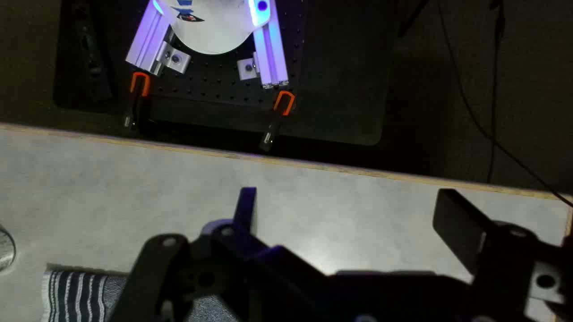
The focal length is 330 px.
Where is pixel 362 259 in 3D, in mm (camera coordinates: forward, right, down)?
(579, 134, 171)

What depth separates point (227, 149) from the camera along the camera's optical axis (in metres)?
0.615

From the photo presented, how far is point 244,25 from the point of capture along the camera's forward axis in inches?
20.21

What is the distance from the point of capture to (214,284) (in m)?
0.116

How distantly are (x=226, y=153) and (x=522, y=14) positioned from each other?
1.554 meters

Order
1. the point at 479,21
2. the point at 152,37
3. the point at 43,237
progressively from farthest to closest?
1. the point at 479,21
2. the point at 43,237
3. the point at 152,37

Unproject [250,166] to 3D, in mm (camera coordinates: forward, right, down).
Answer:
(573, -64, 6)

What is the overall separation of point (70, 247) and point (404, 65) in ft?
4.523

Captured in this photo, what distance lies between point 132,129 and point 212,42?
0.689ft

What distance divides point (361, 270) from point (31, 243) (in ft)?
1.939

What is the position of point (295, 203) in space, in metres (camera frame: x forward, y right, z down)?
(0.576, 0.014, 0.072)

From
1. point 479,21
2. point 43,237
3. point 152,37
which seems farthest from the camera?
point 479,21

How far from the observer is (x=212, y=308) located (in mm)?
572

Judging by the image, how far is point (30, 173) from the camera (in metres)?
0.579

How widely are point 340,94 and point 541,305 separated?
51.3cm

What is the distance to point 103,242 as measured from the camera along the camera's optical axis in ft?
1.922

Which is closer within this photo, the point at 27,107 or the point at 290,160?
the point at 290,160

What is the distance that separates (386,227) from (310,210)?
0.136 m

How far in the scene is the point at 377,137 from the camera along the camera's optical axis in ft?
1.923

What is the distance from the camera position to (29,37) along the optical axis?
1.494 metres

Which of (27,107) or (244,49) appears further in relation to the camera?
(27,107)

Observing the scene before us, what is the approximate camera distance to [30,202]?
58.2 cm

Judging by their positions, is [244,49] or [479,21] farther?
[479,21]
